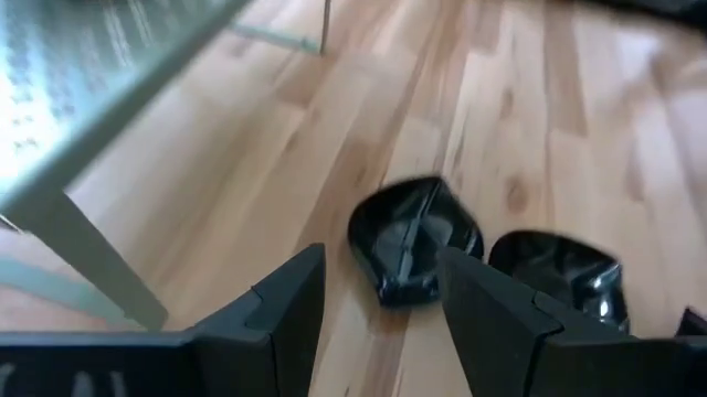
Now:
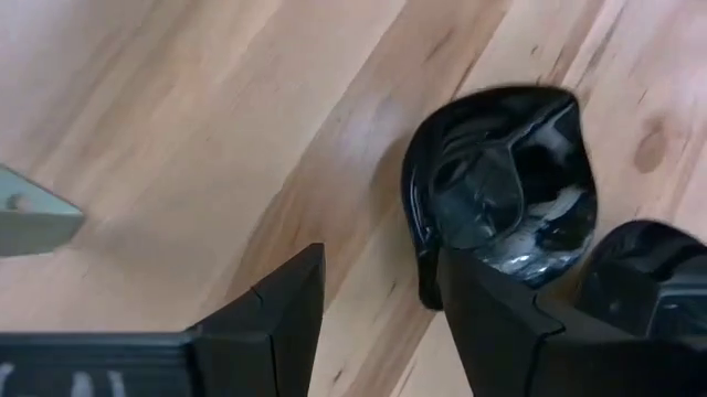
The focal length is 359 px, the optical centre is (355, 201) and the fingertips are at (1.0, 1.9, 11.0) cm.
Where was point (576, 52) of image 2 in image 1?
[444, 156]
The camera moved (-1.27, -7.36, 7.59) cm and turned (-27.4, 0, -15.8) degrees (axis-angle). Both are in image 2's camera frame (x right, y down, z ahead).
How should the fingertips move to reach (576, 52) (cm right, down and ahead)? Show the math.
In image 1: (444, 156)
Lens distortion: small
With the camera's turn undone = (444, 156) rotated by (27.4, 0, 15.8) degrees = (497, -9)
Disparity in x = 497 − 576 = -79 px
Pixels from centre = 497 − 355 = 142 px
Depth = (focal length × move right − pixels from centre × move ahead) / disparity = (359 × (-1.27) − 142 × 7.59) / (-79) = (-455.93 − 1077.78) / (-79) = -1533.71 / (-79) = 19.4 cm
Right of the camera = (x − centre x) × depth / focal length = (576 − 355) × 19.4 / 359 = 11.9 cm
Down from the camera = (y − centre y) × depth / focal length = (52 − 201) × 19.4 / 359 = -8.1 cm
From the fingertips = (right, down, depth) − fingertips = (11.9, -8.1, 19.4) − (1.0, 1.9, 11.0) = (10.9, -10.0, 8.4) cm
Between the fingers? no
